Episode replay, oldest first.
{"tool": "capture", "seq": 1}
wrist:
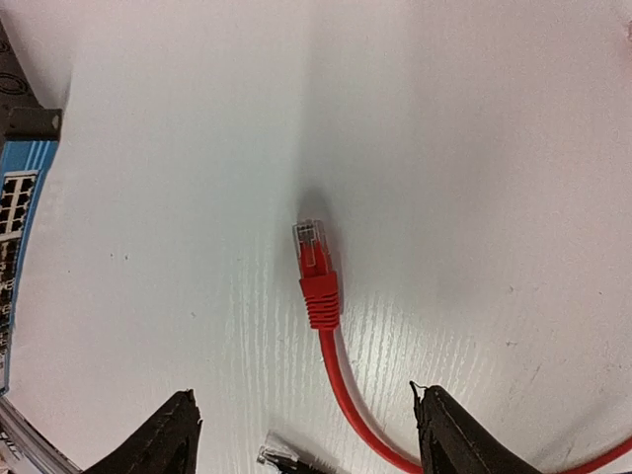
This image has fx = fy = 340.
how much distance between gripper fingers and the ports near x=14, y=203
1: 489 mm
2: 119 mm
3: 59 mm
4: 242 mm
4
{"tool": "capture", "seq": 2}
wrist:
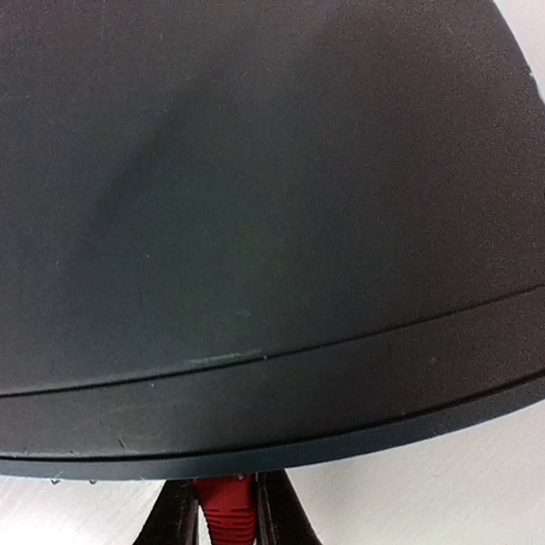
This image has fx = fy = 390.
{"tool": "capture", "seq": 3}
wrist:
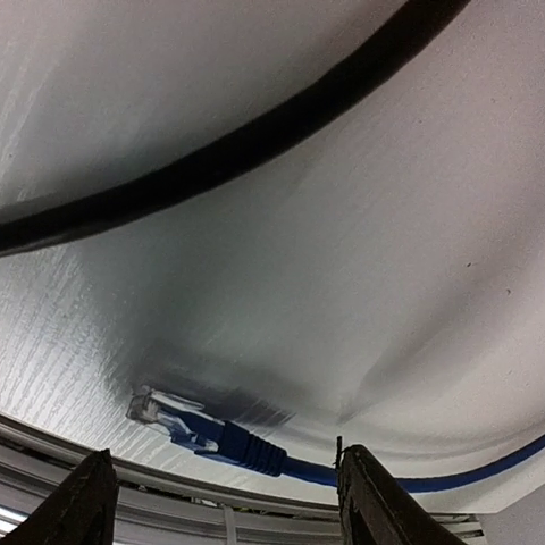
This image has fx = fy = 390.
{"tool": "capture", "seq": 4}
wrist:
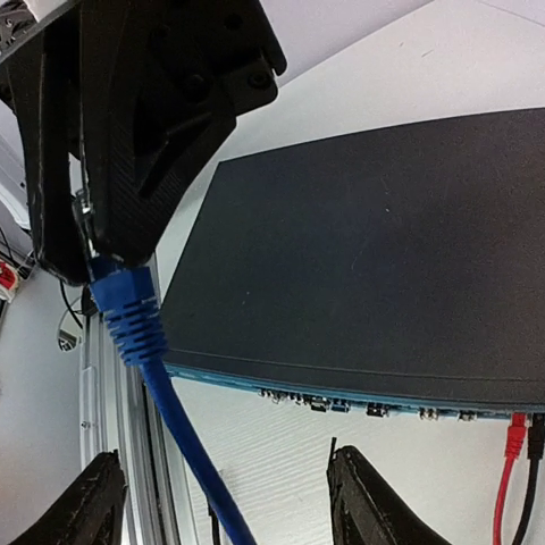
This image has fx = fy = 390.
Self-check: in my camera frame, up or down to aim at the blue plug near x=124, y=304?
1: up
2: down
1
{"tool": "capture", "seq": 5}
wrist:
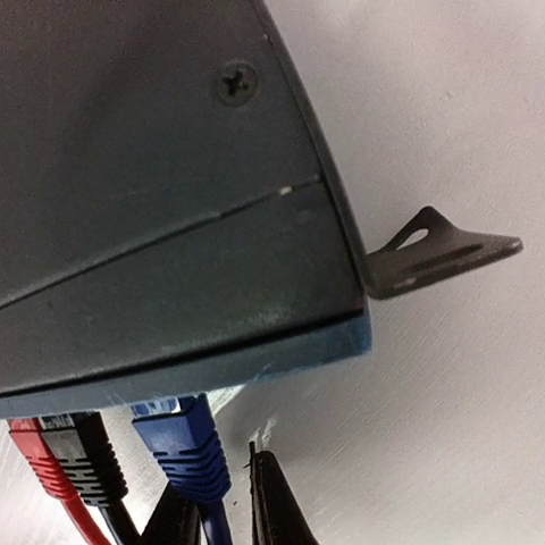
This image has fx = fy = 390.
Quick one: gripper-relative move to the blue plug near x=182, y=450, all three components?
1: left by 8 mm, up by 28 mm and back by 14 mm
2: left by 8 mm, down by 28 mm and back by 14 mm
1
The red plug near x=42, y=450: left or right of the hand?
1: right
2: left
2
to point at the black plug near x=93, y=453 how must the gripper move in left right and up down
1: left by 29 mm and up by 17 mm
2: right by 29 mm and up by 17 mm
1
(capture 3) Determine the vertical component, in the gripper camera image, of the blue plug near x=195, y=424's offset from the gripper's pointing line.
Up by 16 mm
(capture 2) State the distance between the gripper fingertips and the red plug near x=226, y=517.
23 mm
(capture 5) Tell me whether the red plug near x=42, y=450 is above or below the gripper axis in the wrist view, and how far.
Up by 13 mm
